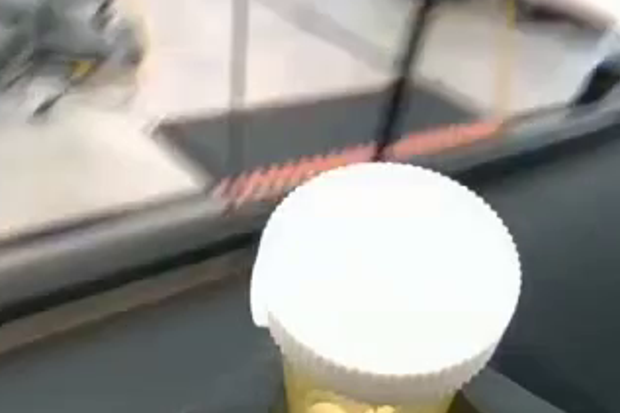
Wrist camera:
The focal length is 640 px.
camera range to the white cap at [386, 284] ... 6.8 cm
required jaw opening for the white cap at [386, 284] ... 2.8 cm
